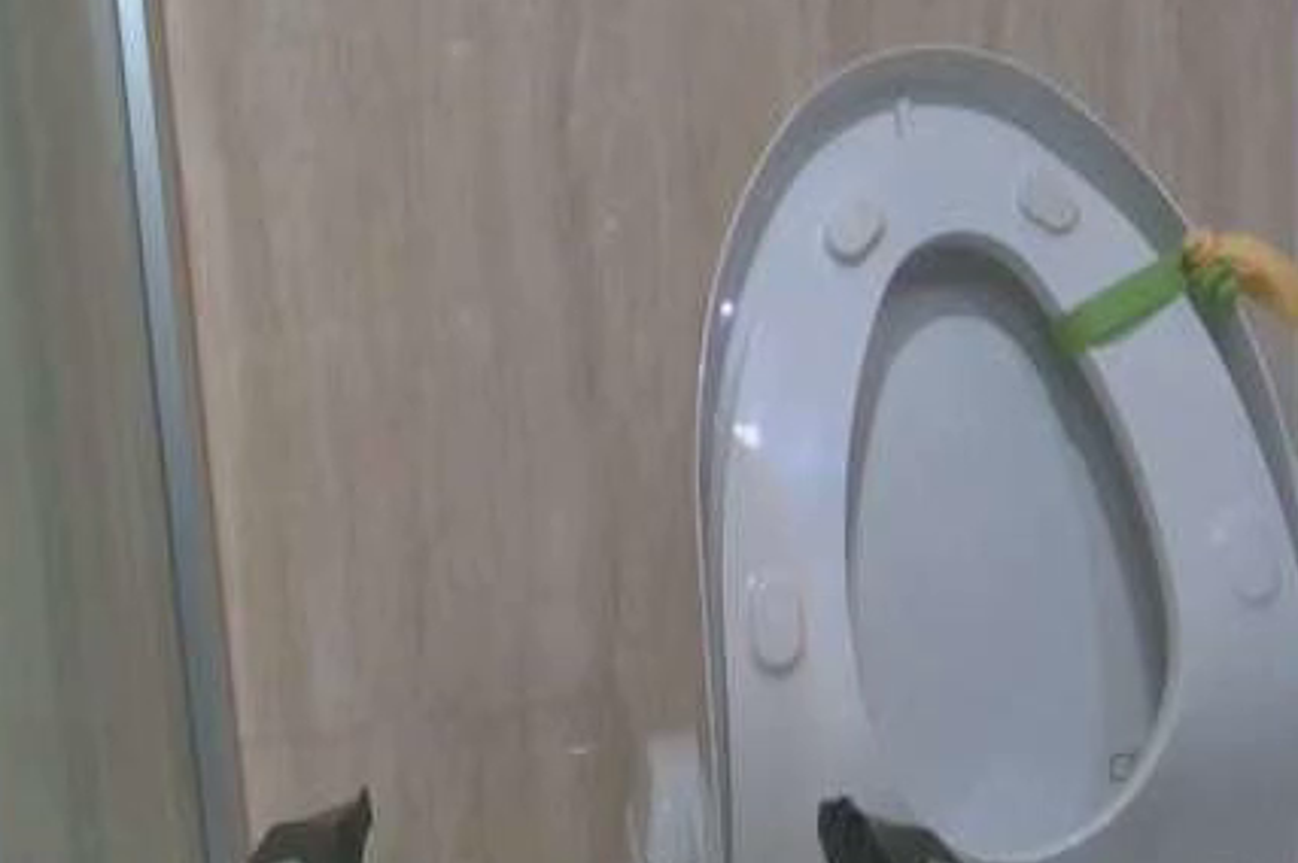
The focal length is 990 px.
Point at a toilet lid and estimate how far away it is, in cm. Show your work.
Location: (1013, 572)
Endpoints: (704, 514), (1290, 483)
Span in the image = sqrt((1290 - 704)^2 + (514 - 483)^2) = 587 px
Physical span ≈ 36.7 cm
Distance = focal length * physical span / span in the image = 990 * 36.7 / 587 = 61.9 cm
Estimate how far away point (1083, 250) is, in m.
0.64
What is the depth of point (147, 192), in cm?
83.8
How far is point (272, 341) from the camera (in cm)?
90.2
